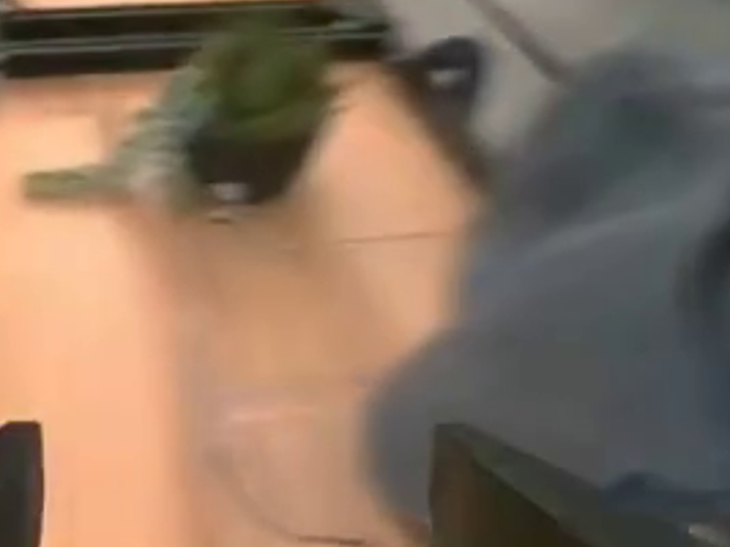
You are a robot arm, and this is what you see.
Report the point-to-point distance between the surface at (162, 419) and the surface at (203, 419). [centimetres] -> 2.1cm
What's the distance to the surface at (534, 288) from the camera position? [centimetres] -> 33.8cm
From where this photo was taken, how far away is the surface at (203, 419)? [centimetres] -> 43.8cm
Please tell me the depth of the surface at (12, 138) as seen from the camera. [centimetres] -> 59.0cm
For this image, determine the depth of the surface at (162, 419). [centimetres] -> 43.2cm
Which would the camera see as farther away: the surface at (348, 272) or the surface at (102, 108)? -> the surface at (102, 108)
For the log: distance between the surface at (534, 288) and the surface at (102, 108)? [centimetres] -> 41.1cm
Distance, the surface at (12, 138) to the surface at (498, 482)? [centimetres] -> 57.4cm
